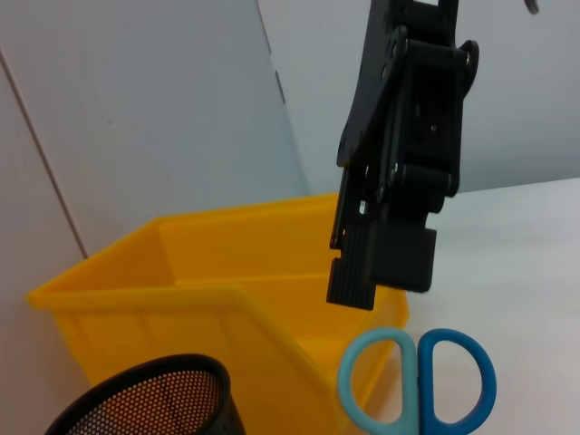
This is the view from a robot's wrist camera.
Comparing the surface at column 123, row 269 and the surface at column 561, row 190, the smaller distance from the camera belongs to the surface at column 123, row 269.
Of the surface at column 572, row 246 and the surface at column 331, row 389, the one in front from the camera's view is the surface at column 331, row 389.
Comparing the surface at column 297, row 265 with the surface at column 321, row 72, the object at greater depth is the surface at column 321, row 72.
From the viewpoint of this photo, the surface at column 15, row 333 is 39.6 cm away.
